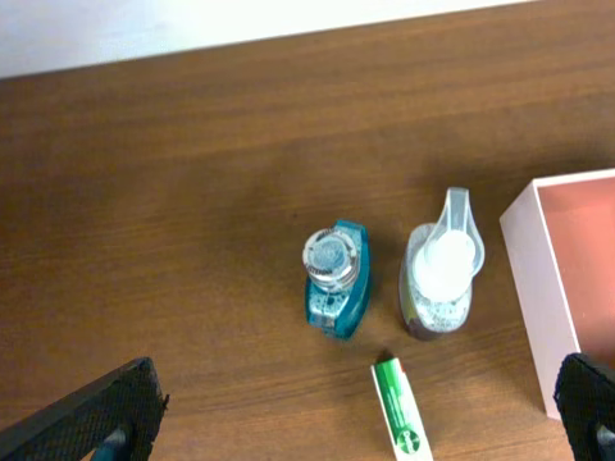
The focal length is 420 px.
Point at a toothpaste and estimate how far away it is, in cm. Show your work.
Location: (406, 433)
Endpoints: (386, 417), (416, 408)
Size in pixels = sqrt((416 - 386)^2 + (417 - 408)^2) = 31 px
Real size: about 2.5 cm
Distance = focal length * real size / size in pixels = 420 * 2.5 / 31 = 33.9 cm
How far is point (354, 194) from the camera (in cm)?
44.3
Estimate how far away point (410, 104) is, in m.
0.476
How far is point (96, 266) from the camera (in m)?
0.426
